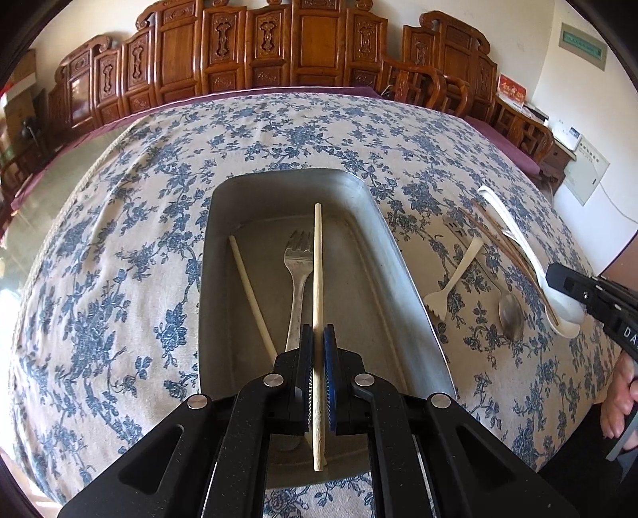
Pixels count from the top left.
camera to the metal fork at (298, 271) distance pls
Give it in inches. 7.0 inches
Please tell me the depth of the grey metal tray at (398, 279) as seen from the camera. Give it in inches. 6.0 inches
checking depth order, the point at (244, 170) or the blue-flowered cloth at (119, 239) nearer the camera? the blue-flowered cloth at (119, 239)
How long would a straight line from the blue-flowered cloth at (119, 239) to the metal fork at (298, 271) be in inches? 8.2 inches
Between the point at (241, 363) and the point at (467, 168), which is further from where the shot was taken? the point at (467, 168)
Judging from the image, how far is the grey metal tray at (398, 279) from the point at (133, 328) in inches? 8.1 inches
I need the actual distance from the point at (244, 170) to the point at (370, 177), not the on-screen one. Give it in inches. 6.2 inches
